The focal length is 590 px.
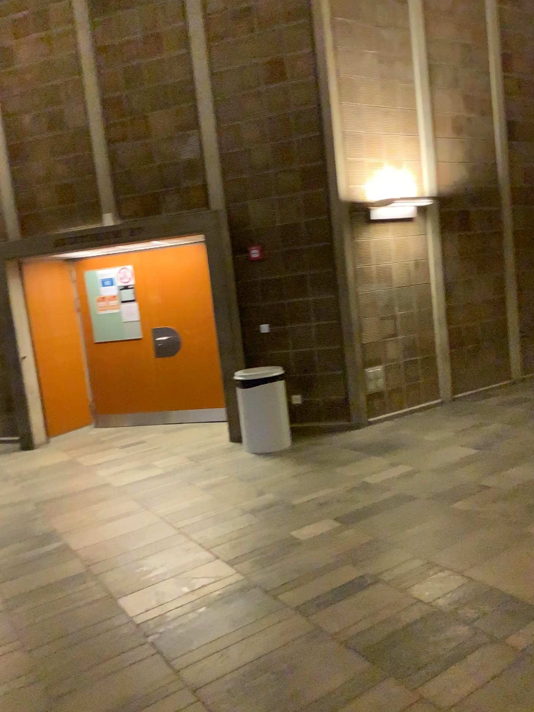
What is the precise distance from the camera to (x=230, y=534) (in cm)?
358

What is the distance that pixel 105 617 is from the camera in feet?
9.18

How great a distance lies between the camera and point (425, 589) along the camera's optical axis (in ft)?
8.87

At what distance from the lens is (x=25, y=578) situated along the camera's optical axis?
3.31 meters

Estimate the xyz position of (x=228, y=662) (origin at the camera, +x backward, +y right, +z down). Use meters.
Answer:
(-2.36, -0.15, 1.25)

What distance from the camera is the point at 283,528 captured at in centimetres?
357

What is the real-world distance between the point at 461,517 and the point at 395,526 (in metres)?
0.39

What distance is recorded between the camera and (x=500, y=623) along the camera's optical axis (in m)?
2.39

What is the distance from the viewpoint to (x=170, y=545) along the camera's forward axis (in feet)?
11.6

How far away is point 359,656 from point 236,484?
231 cm

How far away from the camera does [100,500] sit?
4.46m

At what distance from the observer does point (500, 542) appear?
10.0 ft

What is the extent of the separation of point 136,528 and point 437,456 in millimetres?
2306

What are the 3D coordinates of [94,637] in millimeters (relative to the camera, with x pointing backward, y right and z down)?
(-2641, -765, 1290)

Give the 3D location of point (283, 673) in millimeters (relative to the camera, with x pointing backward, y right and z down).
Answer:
(-2252, 68, 1238)
